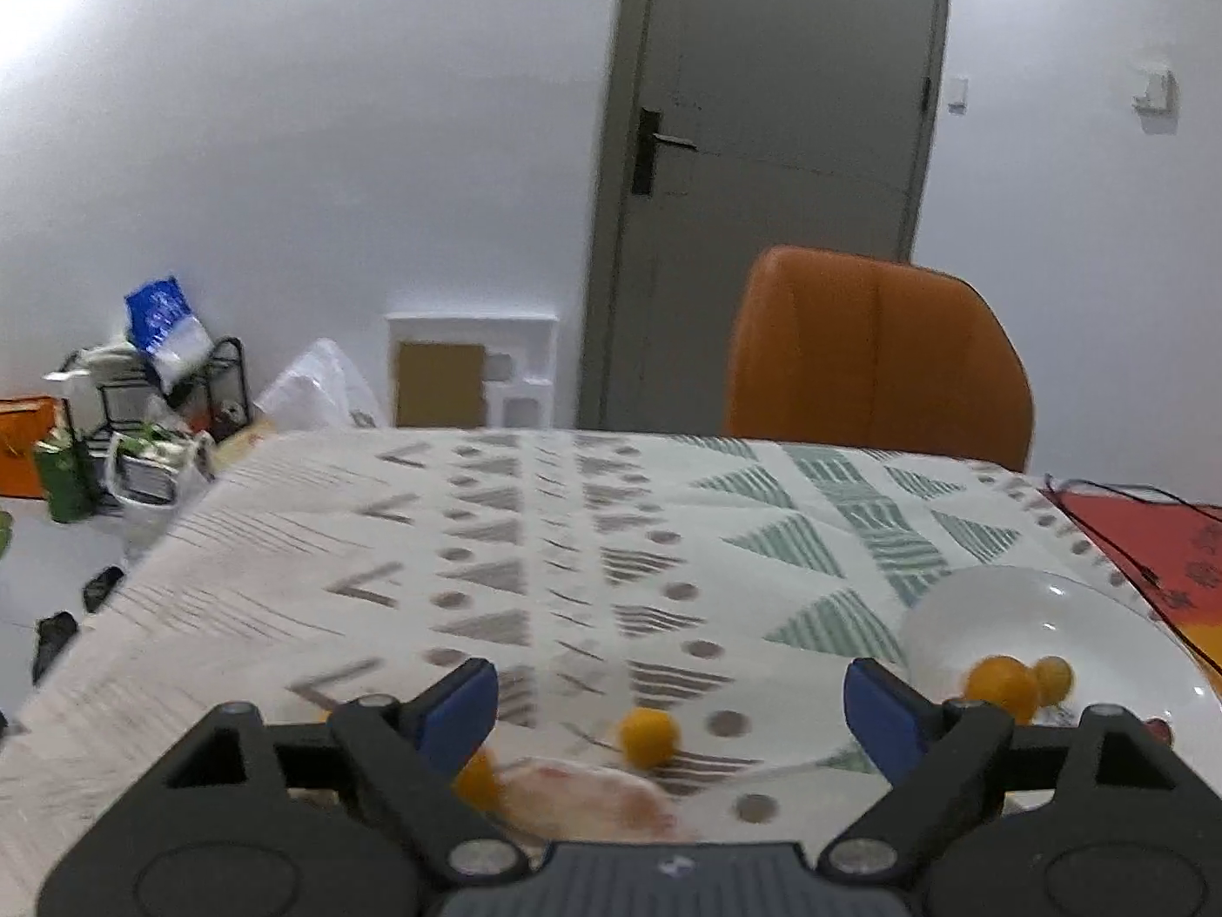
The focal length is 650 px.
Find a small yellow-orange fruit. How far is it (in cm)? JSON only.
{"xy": [648, 739], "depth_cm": 24.8}
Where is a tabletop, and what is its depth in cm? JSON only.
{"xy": [351, 543], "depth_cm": 35.6}
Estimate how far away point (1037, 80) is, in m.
1.019
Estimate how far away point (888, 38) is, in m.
1.336
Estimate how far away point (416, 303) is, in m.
1.545
